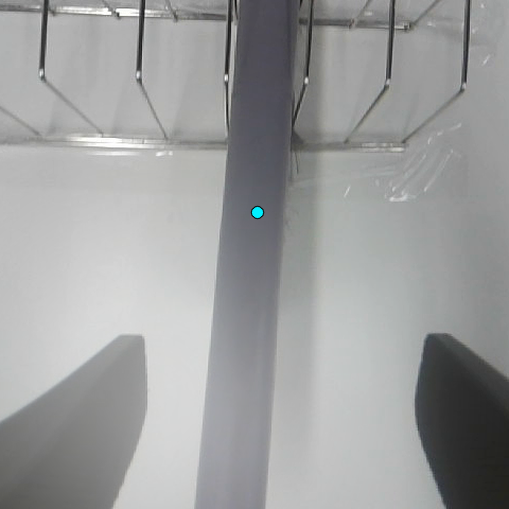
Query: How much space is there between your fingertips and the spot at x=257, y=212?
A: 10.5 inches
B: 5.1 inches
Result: B
